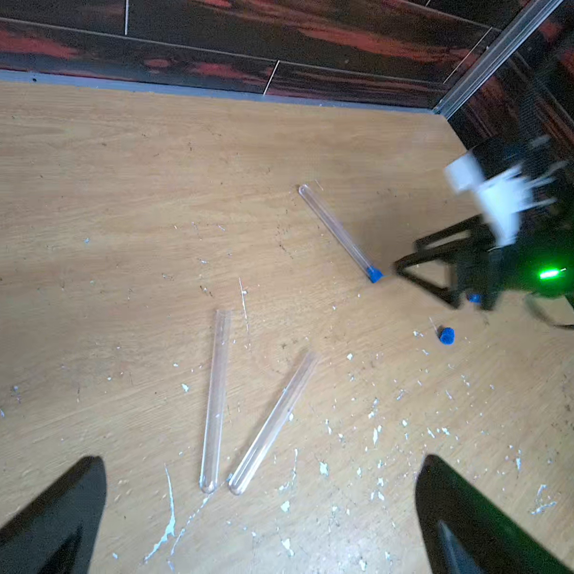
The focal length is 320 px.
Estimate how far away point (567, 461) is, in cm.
44.4
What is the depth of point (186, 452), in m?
0.269
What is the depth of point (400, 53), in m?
0.562
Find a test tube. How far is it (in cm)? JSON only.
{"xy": [258, 451], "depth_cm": 29.1}
